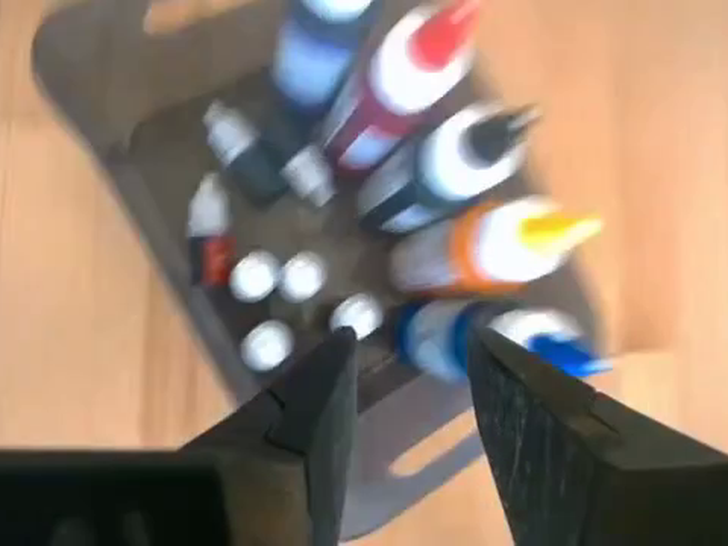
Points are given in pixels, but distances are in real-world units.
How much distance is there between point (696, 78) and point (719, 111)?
0.087 feet

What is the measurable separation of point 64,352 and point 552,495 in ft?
0.681

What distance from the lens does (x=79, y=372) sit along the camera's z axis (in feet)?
0.686

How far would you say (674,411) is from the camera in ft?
0.964

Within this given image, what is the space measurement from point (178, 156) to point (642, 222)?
0.262m

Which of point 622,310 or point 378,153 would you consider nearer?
point 378,153

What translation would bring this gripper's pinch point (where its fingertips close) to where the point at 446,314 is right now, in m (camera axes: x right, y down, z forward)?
(0.026, -0.001, 0.098)

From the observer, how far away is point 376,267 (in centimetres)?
24.7

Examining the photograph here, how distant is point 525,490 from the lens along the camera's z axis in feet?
0.257

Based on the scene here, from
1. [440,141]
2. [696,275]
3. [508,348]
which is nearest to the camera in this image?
[508,348]

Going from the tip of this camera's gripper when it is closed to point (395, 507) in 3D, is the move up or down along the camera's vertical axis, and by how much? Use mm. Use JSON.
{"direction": "down", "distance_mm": 98}

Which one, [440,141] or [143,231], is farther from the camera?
[143,231]

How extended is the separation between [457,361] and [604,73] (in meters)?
0.210

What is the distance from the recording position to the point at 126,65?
0.723 ft

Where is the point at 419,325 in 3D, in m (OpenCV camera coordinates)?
(0.025, 0.024, 0.229)

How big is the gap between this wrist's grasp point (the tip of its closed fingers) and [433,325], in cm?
10.6

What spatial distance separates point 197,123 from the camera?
0.227 metres

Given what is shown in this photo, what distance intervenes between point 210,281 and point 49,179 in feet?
0.268

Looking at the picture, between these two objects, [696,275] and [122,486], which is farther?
[696,275]

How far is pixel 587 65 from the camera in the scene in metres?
0.289

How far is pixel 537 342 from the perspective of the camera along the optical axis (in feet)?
0.556

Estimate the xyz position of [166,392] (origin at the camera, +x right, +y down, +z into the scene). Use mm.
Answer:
(-89, 53, 218)

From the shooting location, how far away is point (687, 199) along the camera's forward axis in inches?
11.98

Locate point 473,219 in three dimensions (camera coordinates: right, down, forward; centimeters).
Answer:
(3.8, -1.9, 17.3)

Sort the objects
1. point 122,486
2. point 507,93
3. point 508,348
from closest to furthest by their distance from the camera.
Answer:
point 122,486
point 508,348
point 507,93

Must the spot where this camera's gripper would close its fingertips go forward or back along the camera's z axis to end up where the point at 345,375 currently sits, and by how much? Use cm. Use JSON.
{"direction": "back", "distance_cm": 2.1}

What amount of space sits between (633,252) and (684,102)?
0.105 metres
